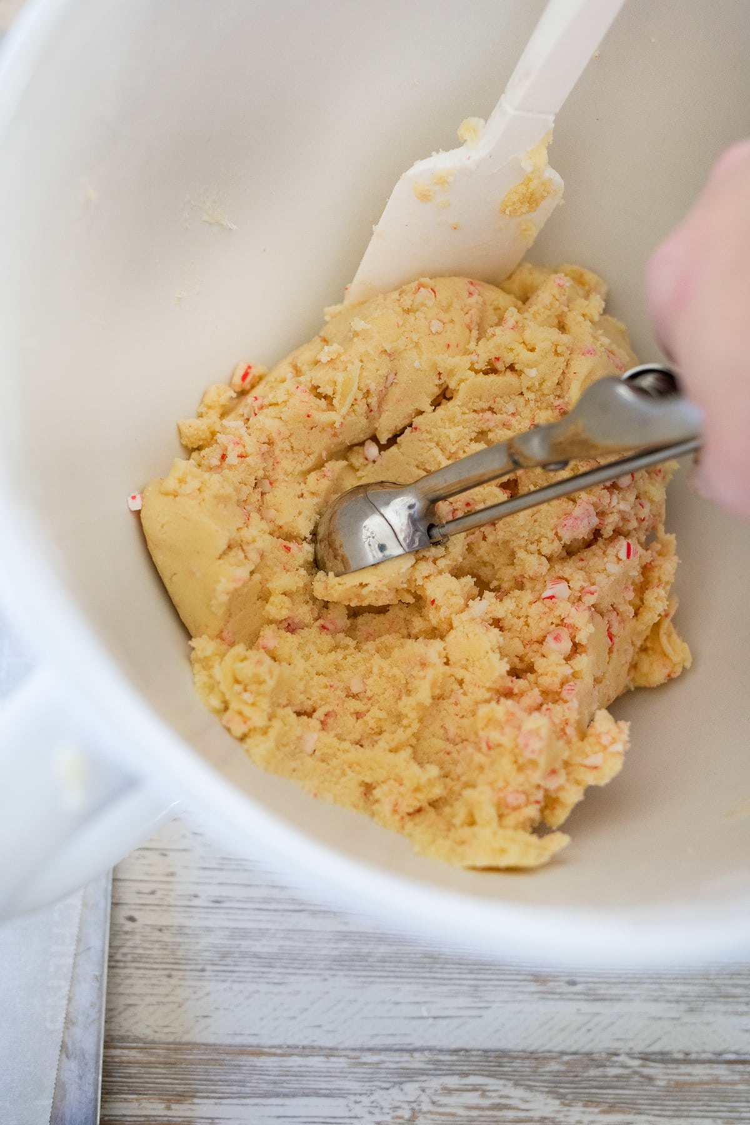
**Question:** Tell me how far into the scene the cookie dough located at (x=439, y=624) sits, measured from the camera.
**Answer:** 15.2 inches

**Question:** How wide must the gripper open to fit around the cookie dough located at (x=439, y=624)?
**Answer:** 7.0 inches

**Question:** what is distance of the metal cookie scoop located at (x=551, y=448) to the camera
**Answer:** 12.1 inches

